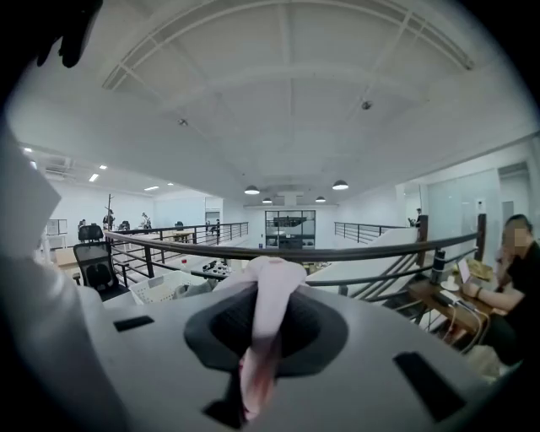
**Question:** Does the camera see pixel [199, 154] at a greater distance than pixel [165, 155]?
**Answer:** yes

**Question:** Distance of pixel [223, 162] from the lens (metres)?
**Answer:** Close to 4.0m.

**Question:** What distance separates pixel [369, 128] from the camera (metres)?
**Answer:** Approximately 2.3m.

